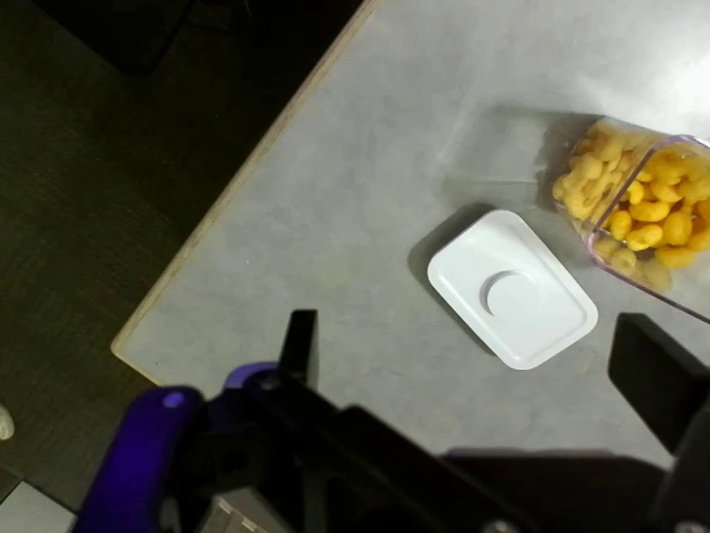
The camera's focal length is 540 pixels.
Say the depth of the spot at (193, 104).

129.2 cm

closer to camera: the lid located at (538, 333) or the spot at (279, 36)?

the lid located at (538, 333)

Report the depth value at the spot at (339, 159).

52.3 cm

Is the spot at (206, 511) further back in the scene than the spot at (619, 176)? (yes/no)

no

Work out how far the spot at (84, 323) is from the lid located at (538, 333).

140.5 cm

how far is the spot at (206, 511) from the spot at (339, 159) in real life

43.9 cm

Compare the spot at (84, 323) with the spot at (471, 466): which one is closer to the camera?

the spot at (471, 466)

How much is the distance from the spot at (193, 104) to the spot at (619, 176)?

108.7 cm

